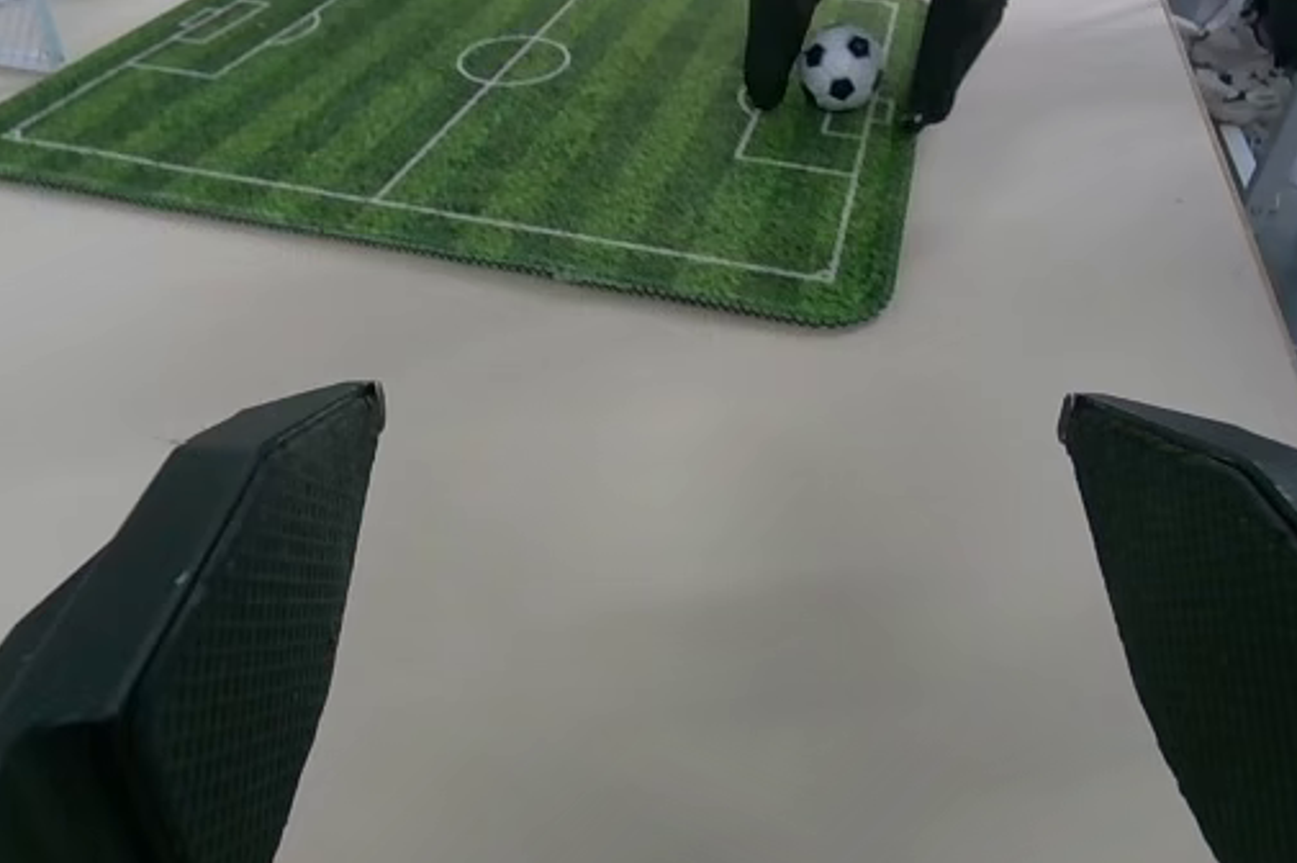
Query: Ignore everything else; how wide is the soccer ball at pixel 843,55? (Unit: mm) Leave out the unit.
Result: 21
